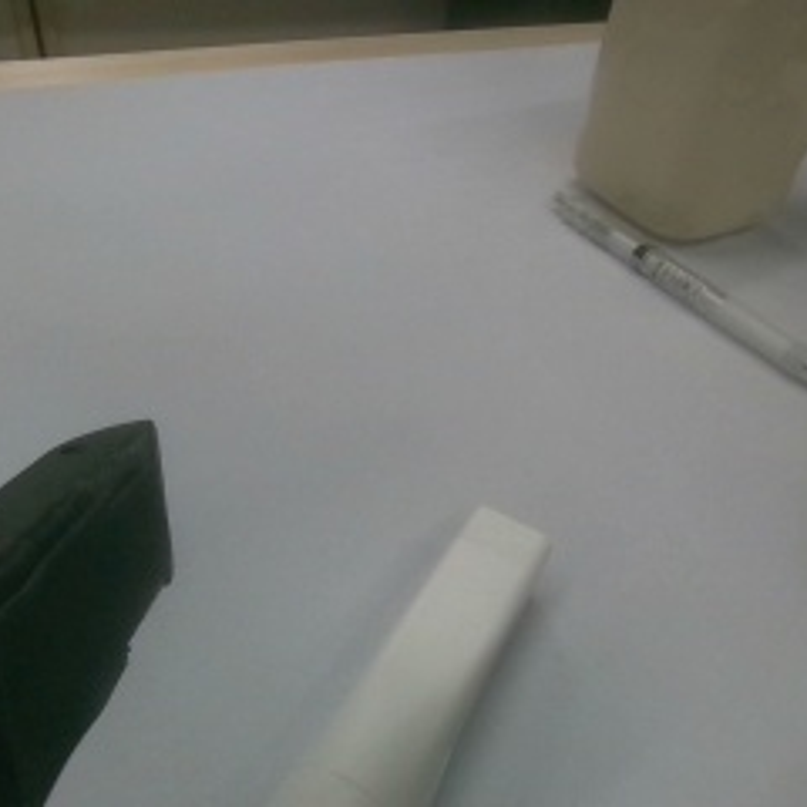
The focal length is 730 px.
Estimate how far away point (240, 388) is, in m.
0.219
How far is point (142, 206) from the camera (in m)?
0.288
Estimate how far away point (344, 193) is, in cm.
31.8
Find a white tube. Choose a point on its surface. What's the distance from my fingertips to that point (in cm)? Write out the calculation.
Where the fingertips would meet: pixel (486, 452), depth ≈ 11.4 cm
White tube: pixel (378, 761), depth ≈ 12.2 cm
Forward = object depth - fingertip depth = 12.2 - 11.4 = 0.8 cm
Right of the fingertips ≈ -1.7 cm
Down from the fingertips ≈ 5.2 cm
Straight-line distance = √(forward² + right² + down²) = √(0.8² + (-1.7)² + 5.2²) = 5.5 cm
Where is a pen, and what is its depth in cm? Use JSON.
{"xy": [674, 277], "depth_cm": 28.7}
